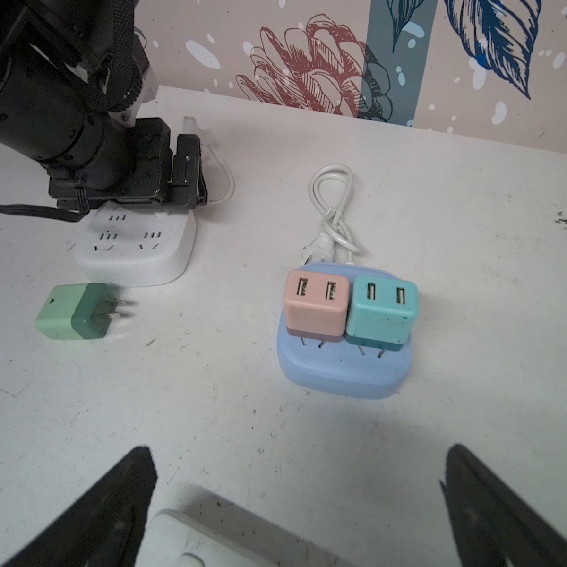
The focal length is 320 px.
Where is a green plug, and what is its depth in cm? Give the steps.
Pixel: (75, 319)
Edge pixels: (75, 284), (76, 340)
Apparent size = √((76 − 75)² + (340 − 284)²) = 56 px
Actual size ≈ 4.4 cm
Depth = focal length × actual size ÷ apparent size = 320 × 4.4 ÷ 56 = 25.1 cm
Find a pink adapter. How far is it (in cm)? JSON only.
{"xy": [316, 306], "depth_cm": 19.4}
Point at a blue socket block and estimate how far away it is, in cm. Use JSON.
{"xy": [342, 373], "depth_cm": 21.7}
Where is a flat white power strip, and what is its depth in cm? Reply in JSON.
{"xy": [200, 540], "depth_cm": 16.4}
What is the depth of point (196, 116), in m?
0.507
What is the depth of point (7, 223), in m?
0.363
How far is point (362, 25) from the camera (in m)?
0.442
